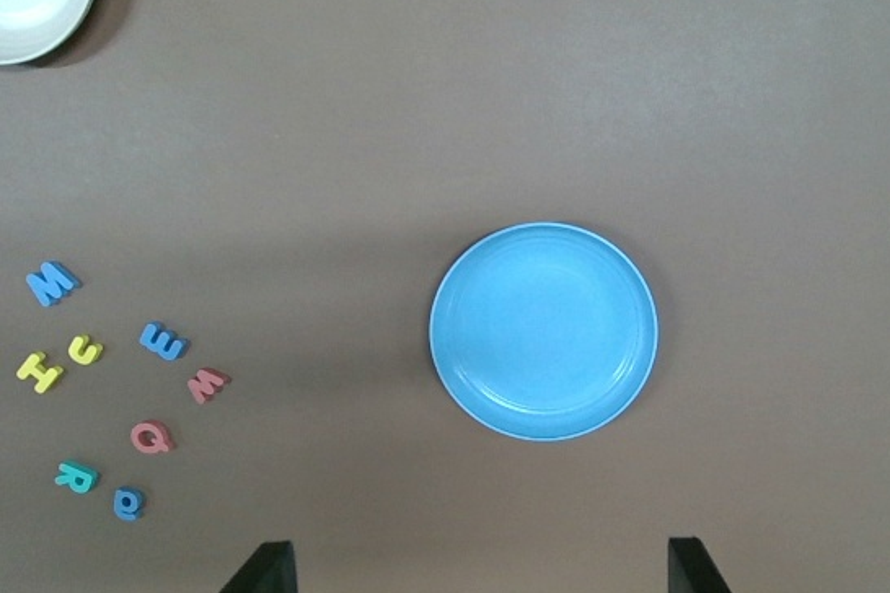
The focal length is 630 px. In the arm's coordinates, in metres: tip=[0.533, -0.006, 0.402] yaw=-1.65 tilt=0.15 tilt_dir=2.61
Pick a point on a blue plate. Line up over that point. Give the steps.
Blue plate: pixel (541, 331)
Going straight down, the gripper lands at: (538, 271)
Offset right in the picture ≈ 0.002 m
Offset up in the picture ≈ -0.055 m
Picture right, in the arm's axes = (cos(yaw), sin(yaw)) = (cos(-1.65), sin(-1.65)) = (-0.079, -0.997)
Picture up, in the arm's axes = (-sin(yaw), cos(yaw)) = (0.997, -0.079)
Move = offset right × picture right + offset up × picture up = 0.002 × (-0.079, -0.997) + (-0.055) × (0.997, -0.079) = (-0.055, 0.002) m
New position = tip + move = (0.533, -0.006) + (-0.055, 0.002) = (0.478, -0.004) m
Length of the move = √((-0.055)² + 0.002²) = 0.055 m
Lined up already (within 0.02 m)? 0.055 ≥ 0.02, so no
